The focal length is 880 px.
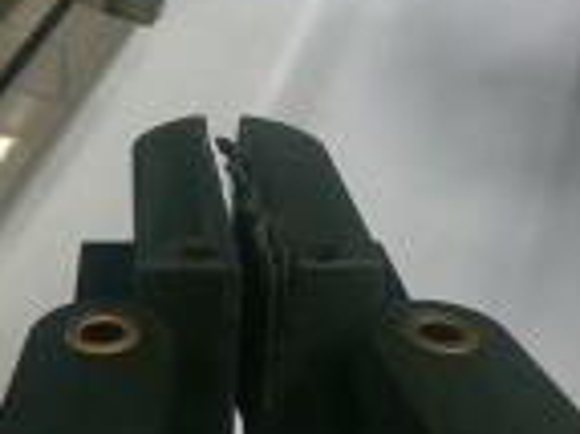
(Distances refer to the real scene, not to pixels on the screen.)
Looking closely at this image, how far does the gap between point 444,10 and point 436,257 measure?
10.8cm

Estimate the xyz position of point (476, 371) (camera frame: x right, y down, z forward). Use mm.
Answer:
(14, 11, 70)

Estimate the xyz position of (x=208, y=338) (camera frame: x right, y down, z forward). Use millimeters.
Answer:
(-7, 11, 78)

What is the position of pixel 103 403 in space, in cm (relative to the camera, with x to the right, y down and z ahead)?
(-1.3, 1.3, 6.2)

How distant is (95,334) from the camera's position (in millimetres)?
70

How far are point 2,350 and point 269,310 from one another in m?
0.166

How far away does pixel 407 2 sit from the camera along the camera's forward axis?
1.072 feet

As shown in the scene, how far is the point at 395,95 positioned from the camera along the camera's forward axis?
11.76 inches

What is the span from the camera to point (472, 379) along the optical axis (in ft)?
0.228

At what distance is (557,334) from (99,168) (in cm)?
13.7

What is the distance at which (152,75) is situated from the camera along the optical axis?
0.289m

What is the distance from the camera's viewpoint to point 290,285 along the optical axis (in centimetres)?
7.6

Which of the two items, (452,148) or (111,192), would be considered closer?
(111,192)

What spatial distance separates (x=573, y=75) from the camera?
1.035 feet

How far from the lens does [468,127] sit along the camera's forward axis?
0.294m

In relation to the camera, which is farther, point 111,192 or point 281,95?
point 281,95

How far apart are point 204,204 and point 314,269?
0.015 m

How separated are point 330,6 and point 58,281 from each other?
147mm

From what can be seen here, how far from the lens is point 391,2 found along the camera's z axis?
326 millimetres

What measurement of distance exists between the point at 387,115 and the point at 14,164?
0.488ft
